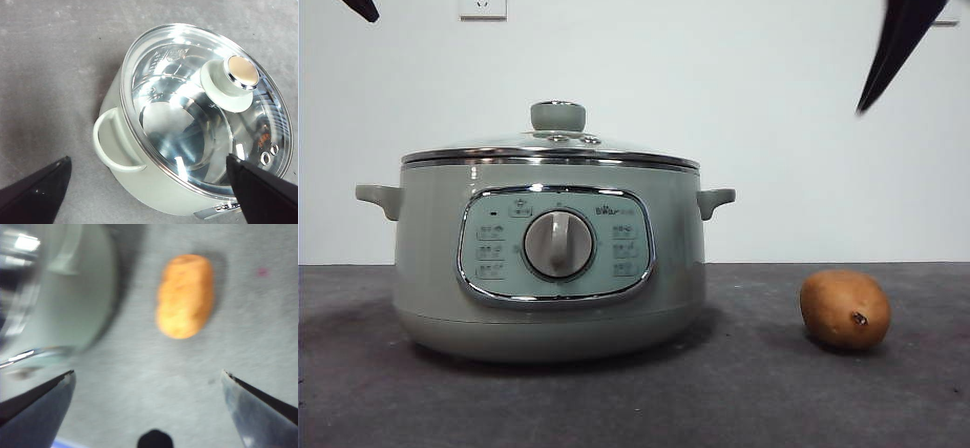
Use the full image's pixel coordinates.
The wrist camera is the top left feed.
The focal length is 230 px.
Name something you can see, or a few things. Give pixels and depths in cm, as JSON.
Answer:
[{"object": "lid", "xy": [206, 110], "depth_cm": 41.5}]

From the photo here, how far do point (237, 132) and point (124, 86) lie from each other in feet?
0.735

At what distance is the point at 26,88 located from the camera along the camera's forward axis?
0.361 meters

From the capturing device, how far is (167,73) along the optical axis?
381 millimetres

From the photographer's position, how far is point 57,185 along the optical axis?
11.2cm

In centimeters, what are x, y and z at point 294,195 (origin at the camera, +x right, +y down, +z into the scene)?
(5.4, 3.1, 8.5)

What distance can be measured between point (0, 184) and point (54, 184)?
0.777ft

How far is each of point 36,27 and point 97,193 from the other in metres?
0.312

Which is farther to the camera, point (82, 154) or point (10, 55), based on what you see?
point (10, 55)

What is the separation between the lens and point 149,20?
1.772ft

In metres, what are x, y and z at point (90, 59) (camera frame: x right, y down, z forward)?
(-0.109, -0.097, 0.430)

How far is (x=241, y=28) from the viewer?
0.667 metres

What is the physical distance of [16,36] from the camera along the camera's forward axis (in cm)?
40.0

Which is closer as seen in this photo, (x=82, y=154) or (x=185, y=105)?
(x=82, y=154)

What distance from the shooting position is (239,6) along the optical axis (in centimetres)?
72.4

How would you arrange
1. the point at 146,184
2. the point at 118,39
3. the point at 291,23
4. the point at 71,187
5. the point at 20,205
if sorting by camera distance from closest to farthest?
the point at 20,205
the point at 146,184
the point at 71,187
the point at 118,39
the point at 291,23

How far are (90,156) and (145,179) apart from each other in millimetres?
124

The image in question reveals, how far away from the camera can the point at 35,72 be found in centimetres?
38.0
